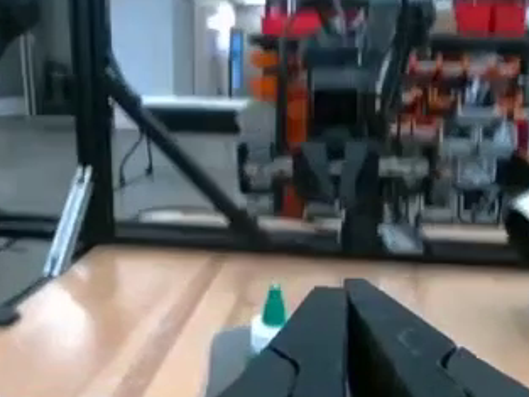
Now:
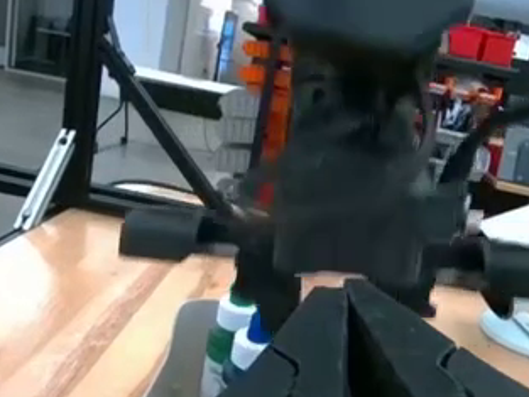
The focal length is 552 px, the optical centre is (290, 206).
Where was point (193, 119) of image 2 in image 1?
[213, 137]
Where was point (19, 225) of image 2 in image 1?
[48, 271]
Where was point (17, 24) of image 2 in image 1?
[33, 73]
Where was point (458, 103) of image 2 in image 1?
[477, 81]
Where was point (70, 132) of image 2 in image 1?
[86, 171]
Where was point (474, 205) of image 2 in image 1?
[506, 184]
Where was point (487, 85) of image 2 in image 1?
[504, 55]
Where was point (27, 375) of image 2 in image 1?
out of view
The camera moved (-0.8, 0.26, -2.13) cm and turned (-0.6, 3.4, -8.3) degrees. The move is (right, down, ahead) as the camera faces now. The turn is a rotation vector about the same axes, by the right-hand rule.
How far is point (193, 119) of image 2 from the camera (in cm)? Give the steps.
Same point in image 1: (213, 137)
Lens distortion: small
Corrected for the turn = (213, 137) rotated by (0.6, -3.4, 8.3) degrees = (191, 118)
Shift in x = 191 - 193 = -2 px, too small to triangulate
Estimated depth ≈ 353.6 cm
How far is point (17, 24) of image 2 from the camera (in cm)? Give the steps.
Same point in image 1: (33, 73)
Lens distortion: small
Corrected for the turn = (33, 73) rotated by (0.6, -3.4, 8.3) degrees = (15, 24)
Shift in x = 15 - 17 = -2 px, too small to triangulate
Estimated depth ≈ 448.1 cm
